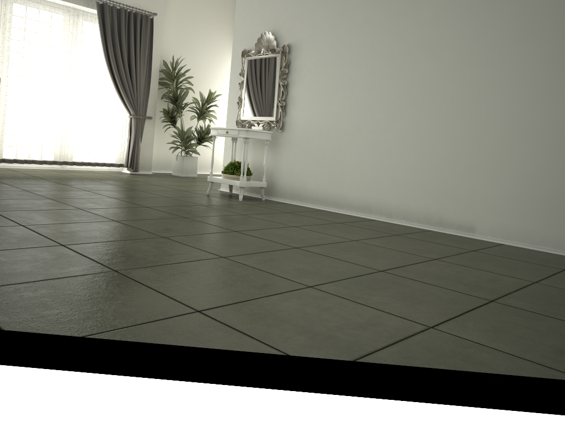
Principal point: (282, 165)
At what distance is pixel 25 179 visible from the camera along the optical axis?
5.67 meters

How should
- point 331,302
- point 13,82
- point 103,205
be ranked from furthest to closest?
point 13,82, point 103,205, point 331,302

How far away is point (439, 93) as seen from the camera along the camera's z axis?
14.3 ft

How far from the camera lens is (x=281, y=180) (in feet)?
18.7

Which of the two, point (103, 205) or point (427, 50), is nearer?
point (103, 205)

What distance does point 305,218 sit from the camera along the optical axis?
14.4ft

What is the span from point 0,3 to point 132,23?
5.92 ft

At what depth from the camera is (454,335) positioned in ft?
5.63

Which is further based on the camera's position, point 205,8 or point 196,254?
point 205,8

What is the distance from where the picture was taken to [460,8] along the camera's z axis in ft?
14.0

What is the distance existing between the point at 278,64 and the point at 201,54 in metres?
4.03

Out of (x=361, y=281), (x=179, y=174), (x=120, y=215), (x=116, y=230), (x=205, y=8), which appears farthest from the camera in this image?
(x=205, y=8)

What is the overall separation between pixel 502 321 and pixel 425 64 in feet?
9.89

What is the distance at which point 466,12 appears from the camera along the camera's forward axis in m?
4.22

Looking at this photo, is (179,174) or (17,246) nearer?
(17,246)

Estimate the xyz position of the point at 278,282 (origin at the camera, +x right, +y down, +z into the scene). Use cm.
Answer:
(-2, 53, 221)

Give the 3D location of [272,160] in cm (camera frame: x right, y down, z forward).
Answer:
(-12, -7, 580)

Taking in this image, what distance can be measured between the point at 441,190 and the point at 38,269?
332cm

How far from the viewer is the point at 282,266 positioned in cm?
251

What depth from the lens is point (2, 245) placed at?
96.4 inches

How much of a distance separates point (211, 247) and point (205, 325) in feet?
4.08

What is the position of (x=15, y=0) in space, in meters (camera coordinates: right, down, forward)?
(-3.64, -2.26, 6.65)

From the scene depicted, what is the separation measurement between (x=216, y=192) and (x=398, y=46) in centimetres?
283
